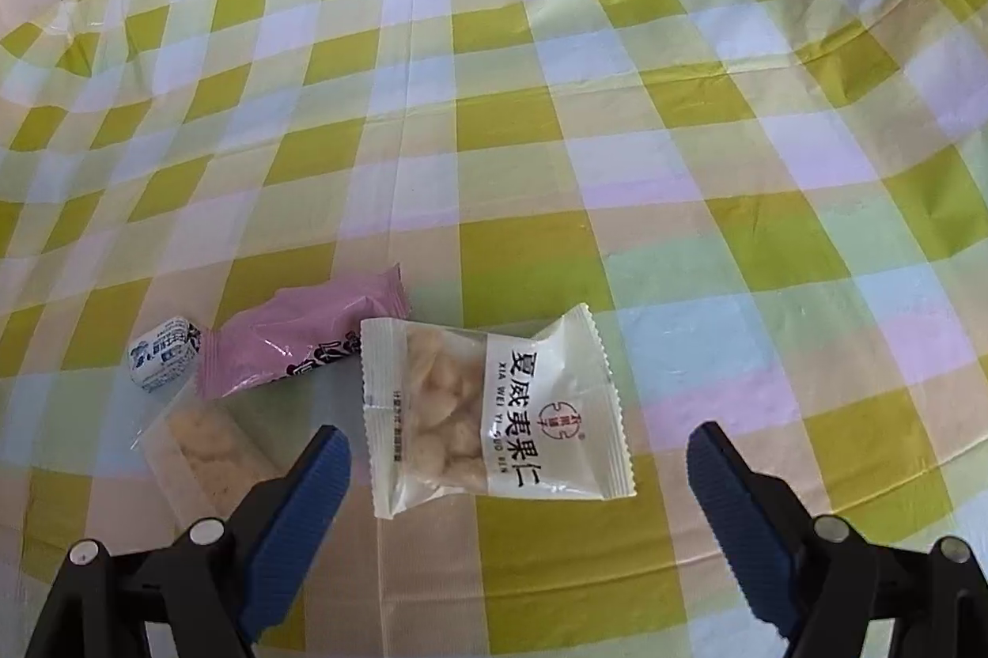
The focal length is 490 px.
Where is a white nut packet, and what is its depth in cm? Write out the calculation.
Location: (463, 412)
Opposite edges: (364, 420), (618, 397)
Size in the image = sqrt((618 - 364)**2 + (420 - 397)**2) = 255 px
Physical size ~ 7.7 cm
Distance = focal length * physical size / size in the image = 490 * 7.7 / 255 = 14.8 cm
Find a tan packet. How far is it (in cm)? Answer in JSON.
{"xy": [203, 462], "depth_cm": 13.0}
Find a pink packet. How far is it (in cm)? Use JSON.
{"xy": [308, 327], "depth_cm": 15.7}
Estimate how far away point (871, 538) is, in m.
0.117
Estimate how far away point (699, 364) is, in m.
0.163
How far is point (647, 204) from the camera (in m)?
0.212
